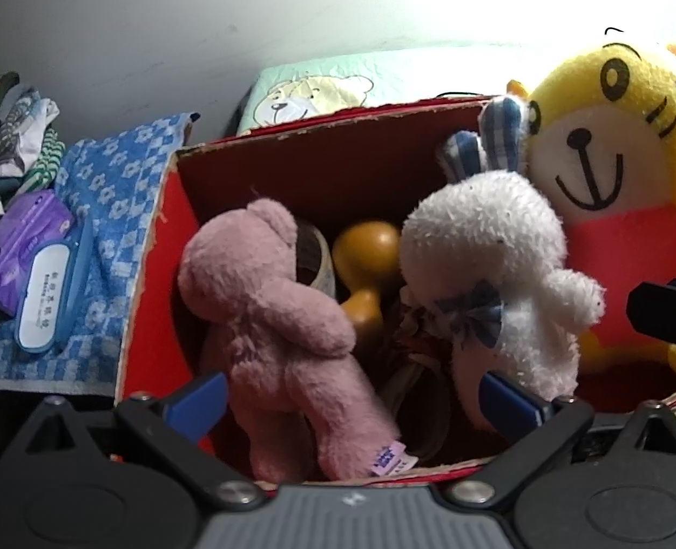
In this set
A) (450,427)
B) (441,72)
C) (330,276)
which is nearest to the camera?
(450,427)

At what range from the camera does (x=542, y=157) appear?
0.573 feet

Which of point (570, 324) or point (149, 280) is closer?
point (570, 324)

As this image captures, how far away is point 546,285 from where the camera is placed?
5.72 inches

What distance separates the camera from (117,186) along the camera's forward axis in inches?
18.65

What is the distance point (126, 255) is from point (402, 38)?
492 millimetres

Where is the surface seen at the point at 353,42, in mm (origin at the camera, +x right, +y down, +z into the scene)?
(20, -355, 544)

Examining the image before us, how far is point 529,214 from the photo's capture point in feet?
0.49

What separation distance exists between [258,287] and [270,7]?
49.9 cm

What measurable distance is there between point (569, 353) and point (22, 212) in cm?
56.1

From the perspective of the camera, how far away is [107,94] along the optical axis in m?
0.57

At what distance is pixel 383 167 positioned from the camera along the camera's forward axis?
0.818 feet

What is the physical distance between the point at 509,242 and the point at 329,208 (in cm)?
14.9

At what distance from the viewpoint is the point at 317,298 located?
188mm

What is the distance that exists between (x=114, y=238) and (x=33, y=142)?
24.2 centimetres

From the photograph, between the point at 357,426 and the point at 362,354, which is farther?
the point at 362,354

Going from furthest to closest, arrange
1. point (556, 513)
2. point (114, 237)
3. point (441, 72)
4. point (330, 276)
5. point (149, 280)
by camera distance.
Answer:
point (441, 72) > point (114, 237) > point (330, 276) > point (149, 280) > point (556, 513)

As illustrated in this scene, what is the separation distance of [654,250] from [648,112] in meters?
0.06

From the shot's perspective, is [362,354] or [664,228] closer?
[664,228]

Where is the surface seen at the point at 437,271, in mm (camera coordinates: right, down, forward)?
(43, -1, 171)

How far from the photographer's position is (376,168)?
24.9 centimetres

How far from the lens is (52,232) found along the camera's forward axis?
41.5 cm

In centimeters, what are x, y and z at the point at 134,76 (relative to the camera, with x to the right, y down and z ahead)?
(-34.7, -33.3, 55.6)
